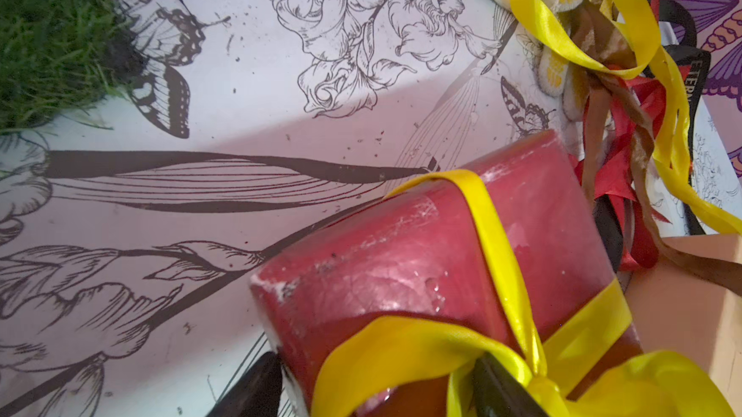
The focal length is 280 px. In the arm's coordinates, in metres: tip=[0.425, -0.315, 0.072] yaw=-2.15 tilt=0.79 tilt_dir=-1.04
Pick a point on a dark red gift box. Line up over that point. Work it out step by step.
Dark red gift box: at (397, 259)
Where the gripper would land: (379, 368)
Error right in the image ≈ -0.002 m
Error up in the image ≈ 0.033 m
Image right, in the arm's axes = (cos(yaw), sin(yaw)) = (cos(-2.15), sin(-2.15)) = (-0.547, -0.837)
Image up, in the arm's axes = (-sin(yaw), cos(yaw)) = (0.837, -0.547)
Move = error right × image right + error up × image up = -0.002 × (-0.547, -0.837) + 0.033 × (0.837, -0.547) = (0.029, -0.016) m
Goal = tip + move = (0.425, -0.315) + (0.029, -0.016) = (0.454, -0.331) m
Distance to move = √(0.029² + (-0.016)²) = 0.033 m
Lined up before the move (within 0.02 m)? 0.033 ≥ 0.02, so no
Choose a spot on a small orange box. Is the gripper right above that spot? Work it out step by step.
Small orange box: at (693, 317)
Where the gripper would land: (379, 368)
Error right in the image ≈ 0.244 m
Error up in the image ≈ 0.002 m
Image right, in the arm's axes = (cos(yaw), sin(yaw)) = (cos(-2.15), sin(-2.15)) = (-0.547, -0.837)
Image up, in the arm's axes = (-sin(yaw), cos(yaw)) = (0.837, -0.547)
Move = error right × image right + error up × image up = 0.244 × (-0.547, -0.837) + 0.002 × (0.837, -0.547) = (-0.132, -0.205) m
Goal = tip + move = (0.425, -0.315) + (-0.132, -0.205) = (0.293, -0.520) m
Distance to move = √((-0.132)² + (-0.205)²) = 0.244 m
Lined up (within 0.02 m)? 0.244 ≥ 0.02, so no
